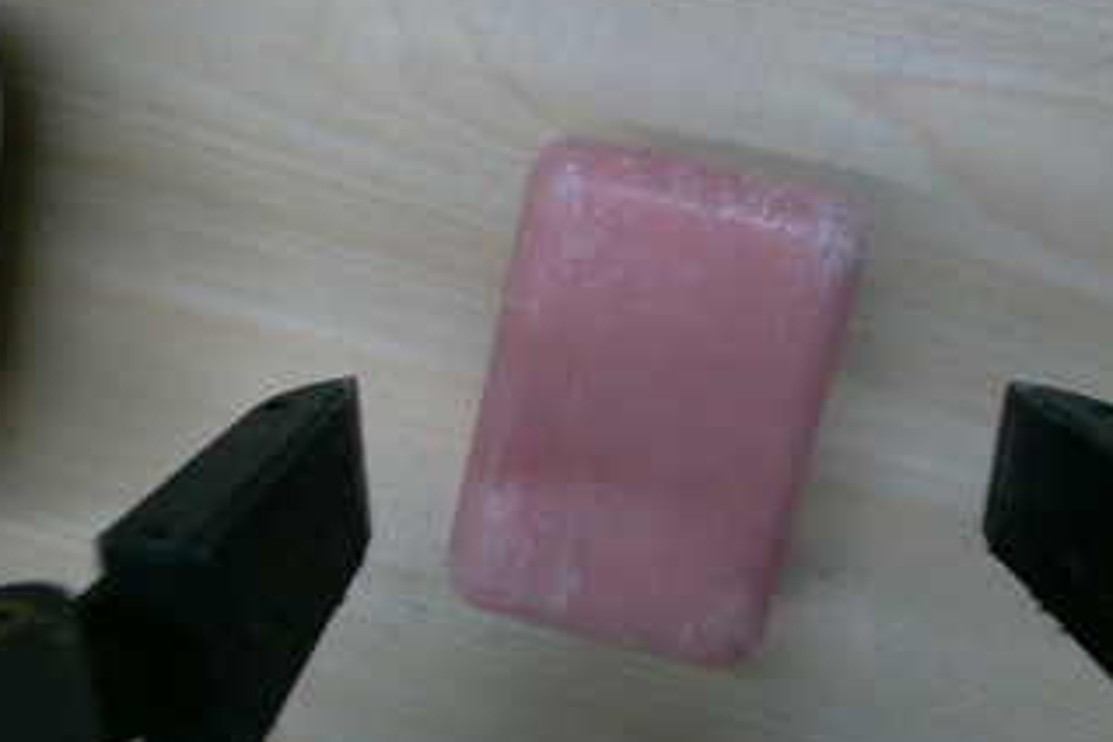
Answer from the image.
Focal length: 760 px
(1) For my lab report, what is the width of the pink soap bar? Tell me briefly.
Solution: 2.0 inches, roughly.
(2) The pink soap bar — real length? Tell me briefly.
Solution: It's 2.9 inches long.
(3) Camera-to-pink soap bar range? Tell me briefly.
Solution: Depth: 4.4 inches.
